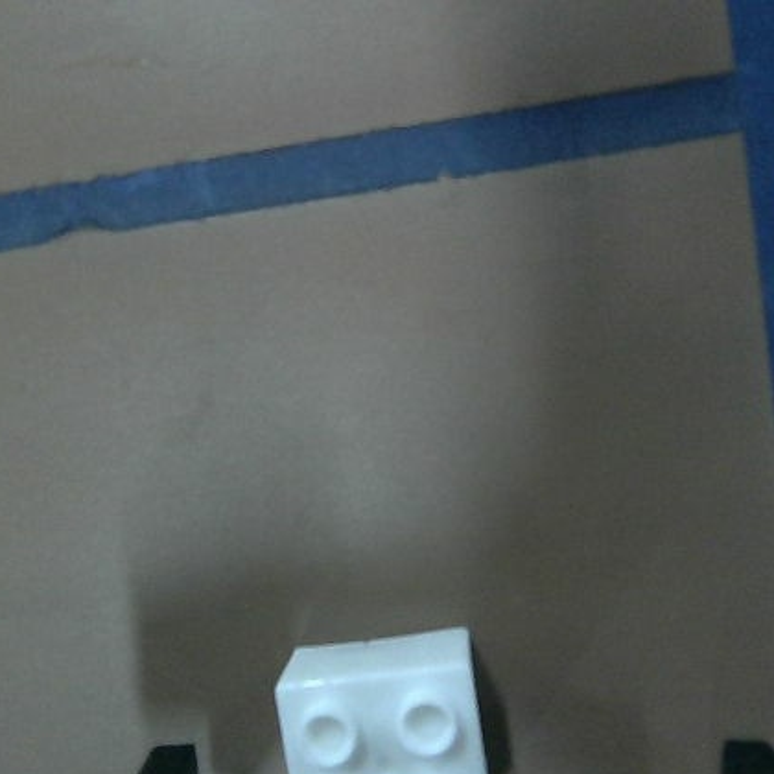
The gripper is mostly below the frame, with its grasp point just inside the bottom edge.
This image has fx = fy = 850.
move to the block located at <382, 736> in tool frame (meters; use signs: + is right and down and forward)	[-0.015, -0.011, -0.018]
